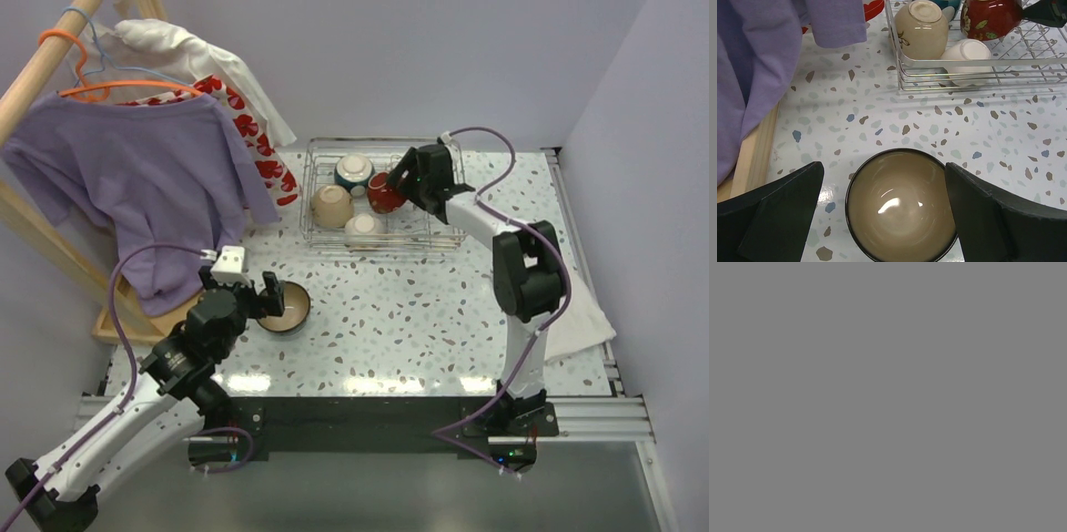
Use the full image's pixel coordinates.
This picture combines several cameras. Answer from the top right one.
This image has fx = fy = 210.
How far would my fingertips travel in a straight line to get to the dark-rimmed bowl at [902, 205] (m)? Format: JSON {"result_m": 0.143}
